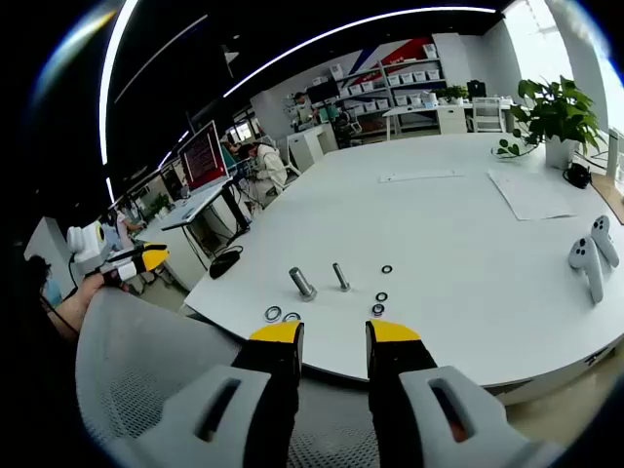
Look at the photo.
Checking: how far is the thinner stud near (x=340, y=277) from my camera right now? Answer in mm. About 336 millimetres
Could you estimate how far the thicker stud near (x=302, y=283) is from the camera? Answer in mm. About 341 millimetres
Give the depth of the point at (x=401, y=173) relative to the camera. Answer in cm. About 67.0 centimetres
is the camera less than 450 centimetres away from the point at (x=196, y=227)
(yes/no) Yes
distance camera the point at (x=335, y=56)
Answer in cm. About 433.4 centimetres
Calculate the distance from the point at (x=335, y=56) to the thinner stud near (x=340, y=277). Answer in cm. About 652.0 centimetres
